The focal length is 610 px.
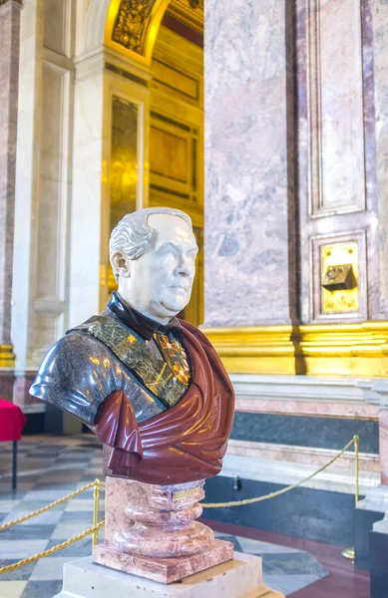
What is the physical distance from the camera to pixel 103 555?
2043 mm

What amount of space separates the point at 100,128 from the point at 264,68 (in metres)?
5.33

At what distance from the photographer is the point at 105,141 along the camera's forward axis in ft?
33.1

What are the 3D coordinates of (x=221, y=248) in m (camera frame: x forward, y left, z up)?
(5.35, -0.24, 0.44)

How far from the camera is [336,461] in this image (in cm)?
432

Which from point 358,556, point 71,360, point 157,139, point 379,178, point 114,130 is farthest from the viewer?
point 157,139

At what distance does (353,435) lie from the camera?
168 inches

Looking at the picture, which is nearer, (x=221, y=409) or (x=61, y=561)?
(x=221, y=409)

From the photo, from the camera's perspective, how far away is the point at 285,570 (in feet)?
11.9

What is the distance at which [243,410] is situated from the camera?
4902 millimetres

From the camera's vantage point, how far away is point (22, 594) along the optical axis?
3.28 meters

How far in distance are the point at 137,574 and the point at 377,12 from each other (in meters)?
4.38

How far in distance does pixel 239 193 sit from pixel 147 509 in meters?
3.69

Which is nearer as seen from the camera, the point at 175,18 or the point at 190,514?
the point at 190,514

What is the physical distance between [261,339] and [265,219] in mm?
1000

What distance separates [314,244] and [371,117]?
3.50 ft

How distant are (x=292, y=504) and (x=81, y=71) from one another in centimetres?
851

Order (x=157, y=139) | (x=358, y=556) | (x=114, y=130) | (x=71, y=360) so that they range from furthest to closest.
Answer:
1. (x=157, y=139)
2. (x=114, y=130)
3. (x=358, y=556)
4. (x=71, y=360)

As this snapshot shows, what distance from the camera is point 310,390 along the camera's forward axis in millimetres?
4465

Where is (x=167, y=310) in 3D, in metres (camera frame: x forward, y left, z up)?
(2.06, 0.09, -0.04)

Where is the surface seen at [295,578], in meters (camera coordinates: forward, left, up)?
(3.52, -0.58, -1.61)

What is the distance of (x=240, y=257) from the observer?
522 cm

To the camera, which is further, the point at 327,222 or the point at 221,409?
the point at 327,222
